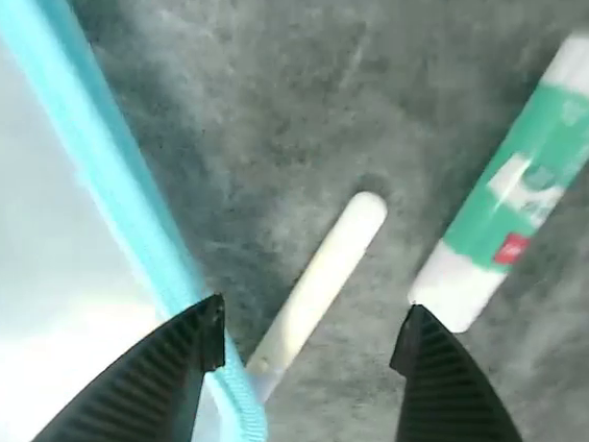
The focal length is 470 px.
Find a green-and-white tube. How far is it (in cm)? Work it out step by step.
Pixel: (543, 151)
Edges: (490, 163), (554, 204)
Size in pixels = √((554 − 490)² + (204 − 163)²) = 76 px
True size ≈ 1.9 cm
Distance = focal length × true size ÷ size in pixels = 470 × 1.9 ÷ 76 = 11.8 cm
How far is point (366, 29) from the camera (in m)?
0.123
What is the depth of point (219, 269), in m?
0.152
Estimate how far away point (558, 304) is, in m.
0.150
